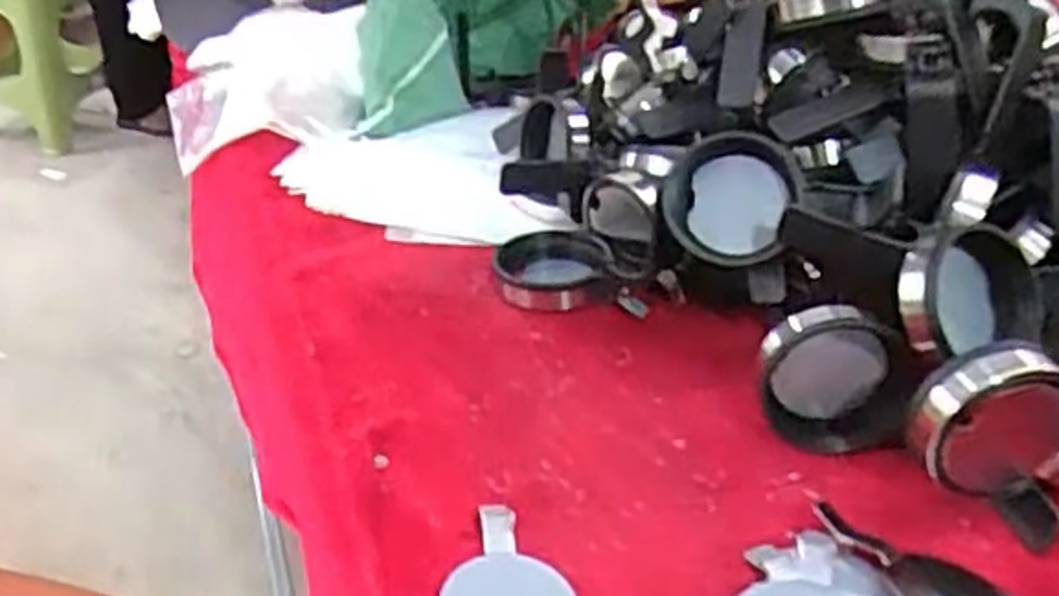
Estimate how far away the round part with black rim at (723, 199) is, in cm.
54.8
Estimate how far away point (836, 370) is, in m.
0.475
